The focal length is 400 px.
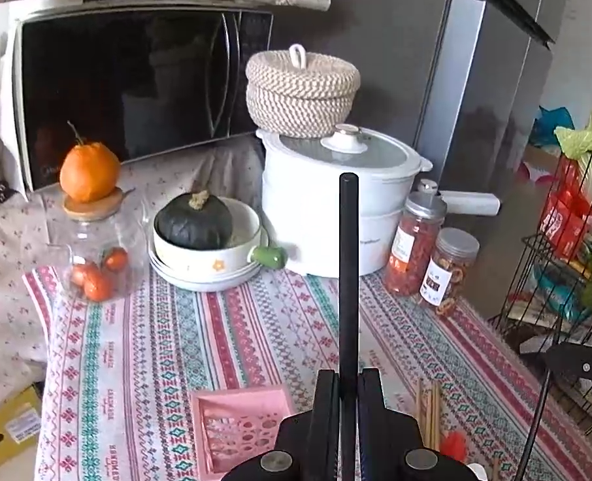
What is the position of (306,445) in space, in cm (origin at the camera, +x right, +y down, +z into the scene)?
(0.1, 4.6, 8.2)

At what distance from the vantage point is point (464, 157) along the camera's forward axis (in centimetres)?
80.6

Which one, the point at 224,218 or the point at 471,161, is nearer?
the point at 224,218

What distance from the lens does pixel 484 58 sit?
665mm

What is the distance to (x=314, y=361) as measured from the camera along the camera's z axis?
1.501 feet

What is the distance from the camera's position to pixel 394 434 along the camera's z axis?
8.3cm

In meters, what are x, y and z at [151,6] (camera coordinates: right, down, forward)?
(-0.226, -0.351, 0.501)

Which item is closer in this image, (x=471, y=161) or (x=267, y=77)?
(x=267, y=77)

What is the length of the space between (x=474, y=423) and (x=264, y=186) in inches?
16.93

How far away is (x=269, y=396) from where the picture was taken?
0.297m

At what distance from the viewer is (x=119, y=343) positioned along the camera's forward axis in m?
0.438

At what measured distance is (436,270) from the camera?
0.513 meters

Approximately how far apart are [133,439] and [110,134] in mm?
438

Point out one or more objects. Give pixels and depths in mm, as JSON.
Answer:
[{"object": "red spoon", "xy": [448, 441], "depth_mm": 354}, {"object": "pink perforated basket", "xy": [237, 431], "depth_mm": 313}, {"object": "microwave", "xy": [133, 85], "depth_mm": 554}, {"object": "black chopstick", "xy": [347, 283], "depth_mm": 141}]

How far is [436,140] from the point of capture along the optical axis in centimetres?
72.2

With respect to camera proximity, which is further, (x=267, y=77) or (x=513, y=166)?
(x=513, y=166)

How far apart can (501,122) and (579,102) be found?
1930 mm

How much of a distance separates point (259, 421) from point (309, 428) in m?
0.250
